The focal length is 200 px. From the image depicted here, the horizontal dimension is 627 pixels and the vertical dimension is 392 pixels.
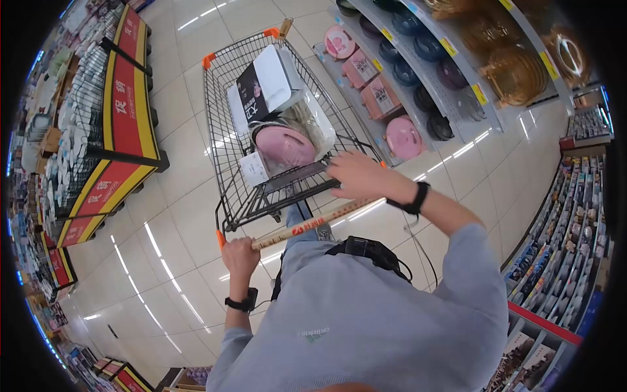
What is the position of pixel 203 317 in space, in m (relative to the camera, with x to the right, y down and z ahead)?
(-6.014, 6.908, 8.104)

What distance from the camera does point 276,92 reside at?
2.365ft

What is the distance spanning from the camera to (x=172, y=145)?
1.44 m

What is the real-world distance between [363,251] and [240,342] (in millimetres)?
366

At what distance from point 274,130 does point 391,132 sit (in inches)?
34.05

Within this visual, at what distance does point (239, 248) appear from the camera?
456 mm

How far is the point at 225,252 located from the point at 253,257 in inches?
3.02

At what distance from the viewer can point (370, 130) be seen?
1.44 m

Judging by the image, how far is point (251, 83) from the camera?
2.628 feet

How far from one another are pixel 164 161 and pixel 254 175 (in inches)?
45.57

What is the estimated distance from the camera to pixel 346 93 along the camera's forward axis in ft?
4.66

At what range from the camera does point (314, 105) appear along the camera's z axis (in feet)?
2.51

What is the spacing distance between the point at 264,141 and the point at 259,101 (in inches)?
7.69

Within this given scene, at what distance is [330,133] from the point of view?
765mm

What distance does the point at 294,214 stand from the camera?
1.05 metres

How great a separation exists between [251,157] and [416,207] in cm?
76.3

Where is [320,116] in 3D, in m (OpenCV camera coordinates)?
(0.029, -0.296, 0.765)

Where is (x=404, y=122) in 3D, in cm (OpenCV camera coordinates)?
(59.9, -44.5, 116.5)
